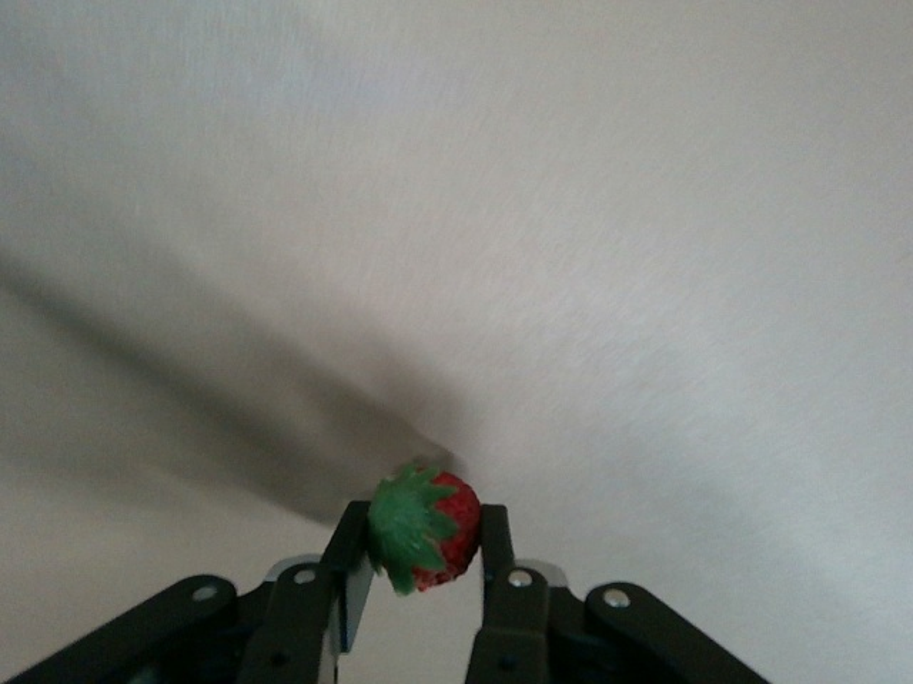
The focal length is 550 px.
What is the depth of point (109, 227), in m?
0.136
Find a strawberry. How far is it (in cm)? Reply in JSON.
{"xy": [425, 512], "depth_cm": 13.8}
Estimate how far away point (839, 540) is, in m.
0.196
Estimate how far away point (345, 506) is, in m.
0.165
